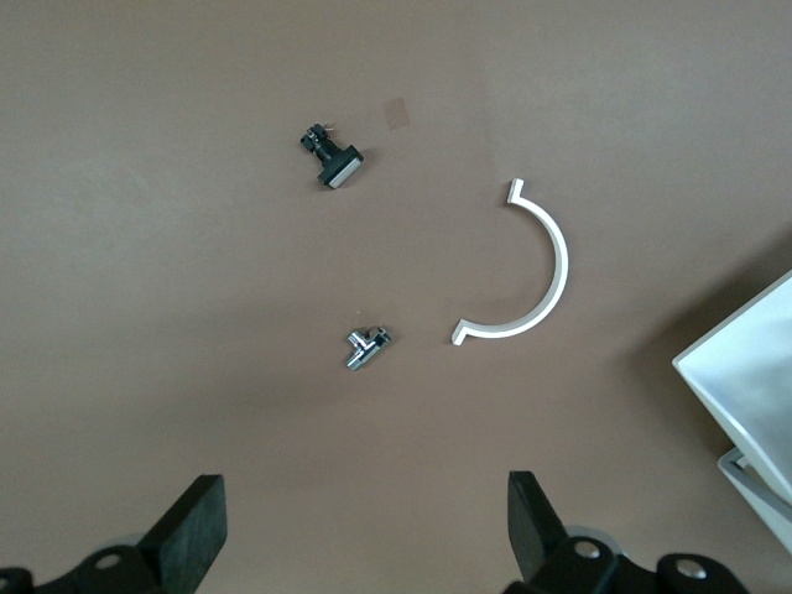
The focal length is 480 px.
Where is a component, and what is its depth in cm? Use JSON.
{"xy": [339, 163], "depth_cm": 49.8}
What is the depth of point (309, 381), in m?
0.58
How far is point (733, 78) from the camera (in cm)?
49.9
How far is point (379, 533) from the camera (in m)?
0.62
